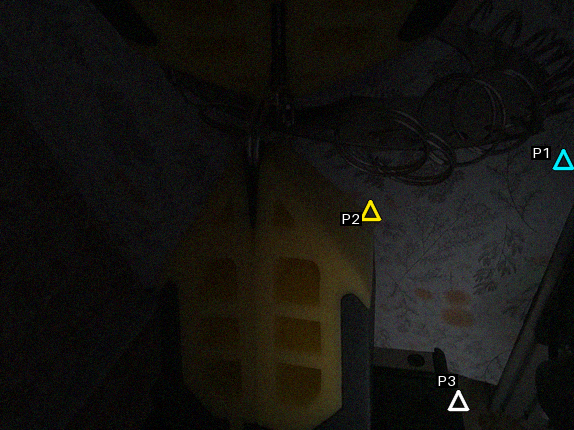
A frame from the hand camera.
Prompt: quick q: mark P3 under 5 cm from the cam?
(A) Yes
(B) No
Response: B

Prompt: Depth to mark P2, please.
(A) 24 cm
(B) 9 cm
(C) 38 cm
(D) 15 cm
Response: C

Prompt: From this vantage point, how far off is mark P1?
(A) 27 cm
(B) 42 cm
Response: A

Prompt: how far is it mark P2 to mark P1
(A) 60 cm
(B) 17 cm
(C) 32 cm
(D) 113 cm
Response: B

